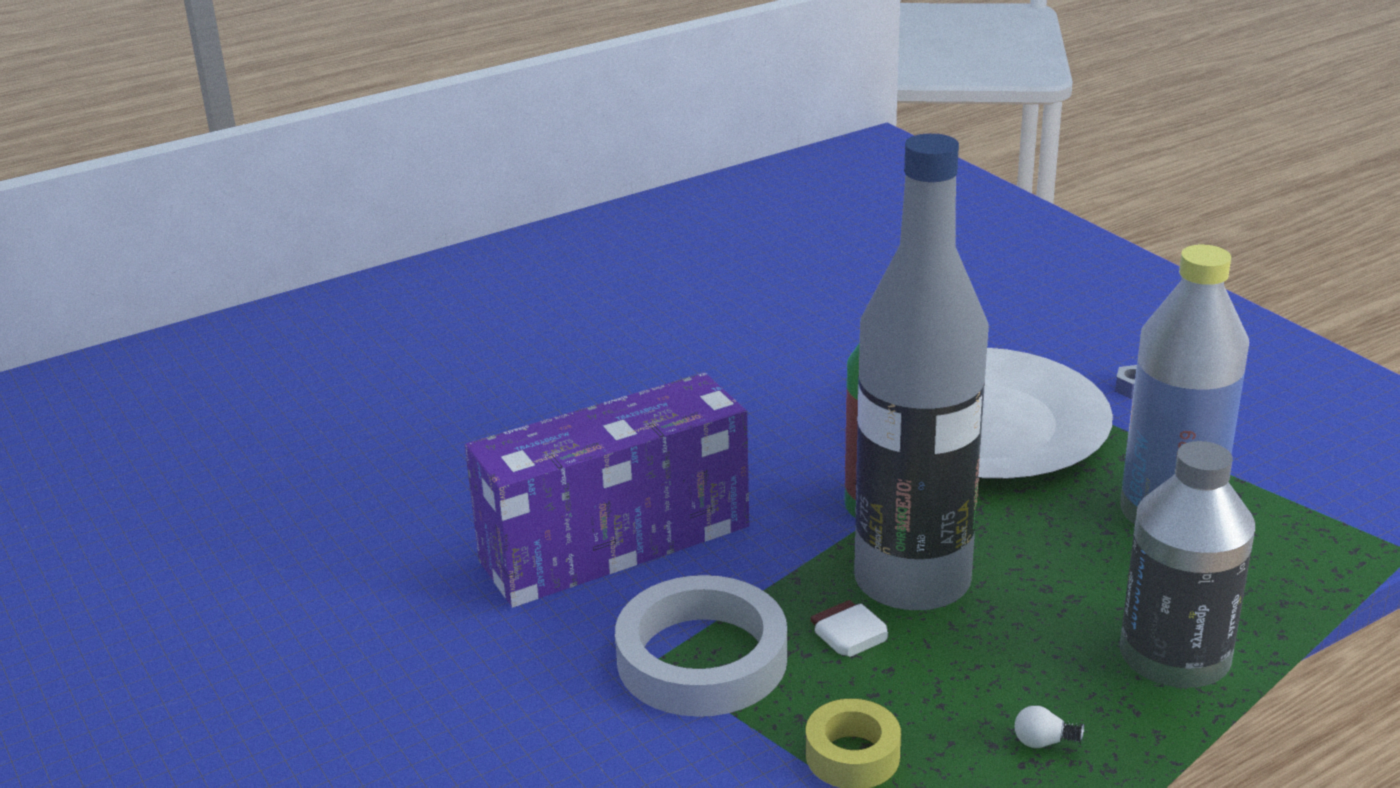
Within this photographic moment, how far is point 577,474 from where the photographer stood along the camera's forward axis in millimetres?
1045

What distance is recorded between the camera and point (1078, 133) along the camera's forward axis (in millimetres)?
3610

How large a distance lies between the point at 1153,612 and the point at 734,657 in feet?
0.823

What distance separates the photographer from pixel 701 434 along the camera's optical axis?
107.9 centimetres

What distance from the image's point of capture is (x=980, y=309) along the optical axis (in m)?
0.978

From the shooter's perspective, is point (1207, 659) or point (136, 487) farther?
point (136, 487)

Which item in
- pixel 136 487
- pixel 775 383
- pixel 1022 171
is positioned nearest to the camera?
pixel 136 487

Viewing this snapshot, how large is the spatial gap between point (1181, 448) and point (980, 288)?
0.497 meters

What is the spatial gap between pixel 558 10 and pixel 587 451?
3.566 meters

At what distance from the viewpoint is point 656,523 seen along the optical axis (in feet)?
3.593

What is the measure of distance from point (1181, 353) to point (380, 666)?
0.536 m

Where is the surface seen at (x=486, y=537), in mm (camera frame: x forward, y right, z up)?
(1078, -138, -93)

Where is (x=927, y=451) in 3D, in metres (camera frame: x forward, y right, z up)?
(0.992, 0.136, -0.034)

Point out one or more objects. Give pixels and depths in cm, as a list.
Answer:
- bottle (1187,572): 94.3 cm
- box (608,487): 106.2 cm

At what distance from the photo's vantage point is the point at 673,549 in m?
1.113

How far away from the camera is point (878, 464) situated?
3.318ft

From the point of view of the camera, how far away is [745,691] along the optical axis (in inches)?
38.38

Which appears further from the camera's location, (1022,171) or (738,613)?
(1022,171)
